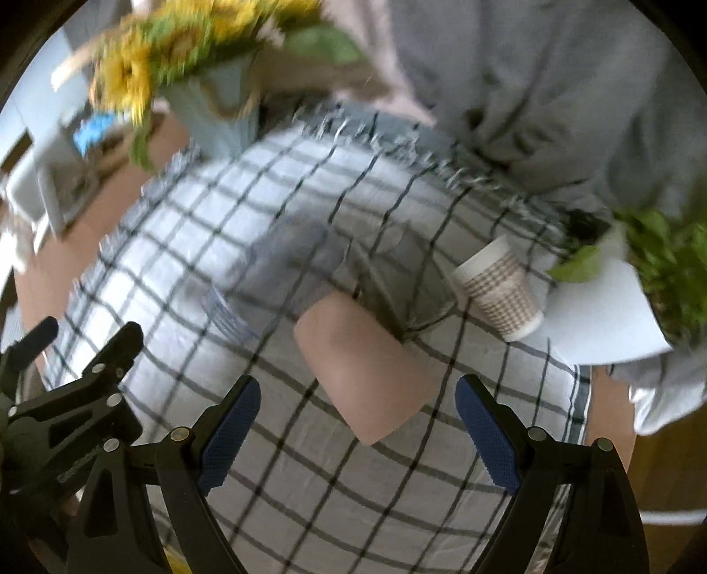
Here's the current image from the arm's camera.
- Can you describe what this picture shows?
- A black gripper is held over a cloth-covered table with a few cups and clear items on it, with flowers in a container and a leafy green plant nearby.
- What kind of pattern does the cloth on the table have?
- A checked grid of dark lines
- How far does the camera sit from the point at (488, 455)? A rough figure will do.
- 3 inches
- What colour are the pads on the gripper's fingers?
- The pads on the gripper's fingers are dark blue.
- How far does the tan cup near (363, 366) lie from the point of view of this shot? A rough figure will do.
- 7 inches
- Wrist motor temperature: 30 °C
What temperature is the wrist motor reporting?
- The wrist motor is reporting 30 °C.
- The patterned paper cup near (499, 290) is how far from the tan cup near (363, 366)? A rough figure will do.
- 6 inches
